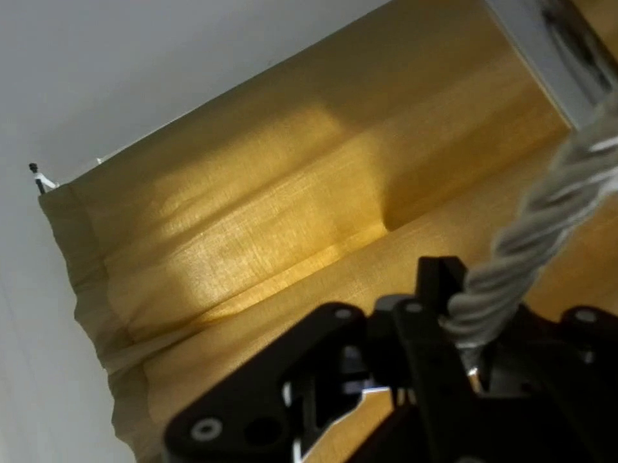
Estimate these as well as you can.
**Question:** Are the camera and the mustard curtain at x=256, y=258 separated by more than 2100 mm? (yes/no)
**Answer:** No

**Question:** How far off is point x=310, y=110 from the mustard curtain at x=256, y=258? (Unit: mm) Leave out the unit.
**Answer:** 347

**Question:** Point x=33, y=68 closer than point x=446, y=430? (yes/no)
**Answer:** No

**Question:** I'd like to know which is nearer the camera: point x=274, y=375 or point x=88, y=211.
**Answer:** point x=274, y=375

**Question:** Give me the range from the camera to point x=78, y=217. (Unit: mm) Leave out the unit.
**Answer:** 1045

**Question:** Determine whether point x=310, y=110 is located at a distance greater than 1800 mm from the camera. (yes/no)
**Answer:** No

